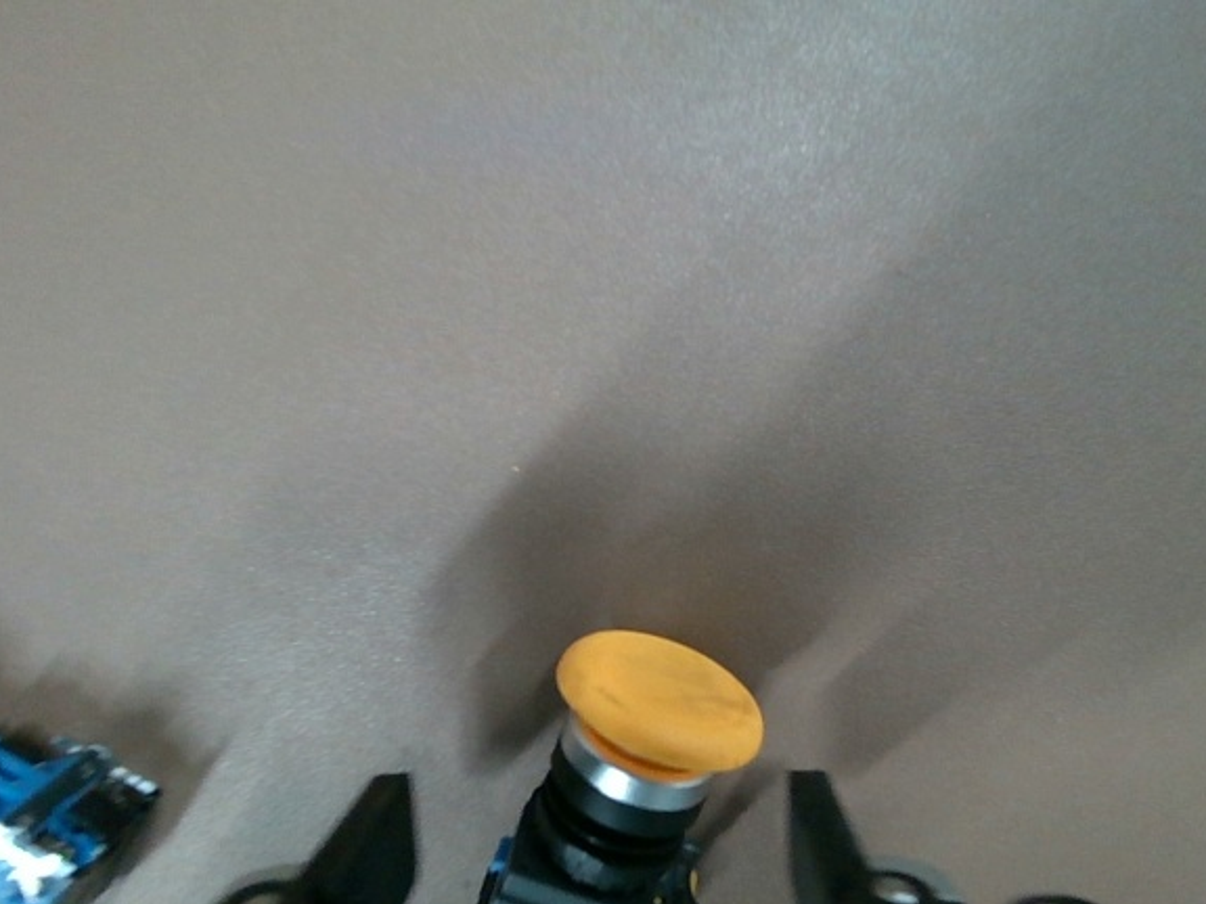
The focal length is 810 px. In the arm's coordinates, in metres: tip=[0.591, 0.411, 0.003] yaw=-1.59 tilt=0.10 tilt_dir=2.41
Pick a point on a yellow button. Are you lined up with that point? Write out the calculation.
Yellow button: at (660, 710)
Going straight down, the gripper lands at: (600, 800)
Gap right in the picture ~ 0.013 m
Gap up in the picture ~ 0.029 m
Picture right, in the arm's axes = (cos(yaw), sin(yaw)) = (cos(-1.59), sin(-1.59)) = (-0.019, -1.000)
Picture up, in the arm's axes = (-sin(yaw), cos(yaw)) = (1.000, -0.019)
Move = gap right * picture right + gap up * picture up = 0.013 * (-0.019, -1.000) + 0.029 * (1.000, -0.019) = (0.029, -0.014) m
Target = tip + move = (0.591, 0.411) + (0.029, -0.014) = (0.620, 0.397) m
Distance to move = sqrt(0.029**2 + (-0.014)**2) = 0.032 m
Lined up (within 0.02 m)? 0.032 >= 0.02, so no
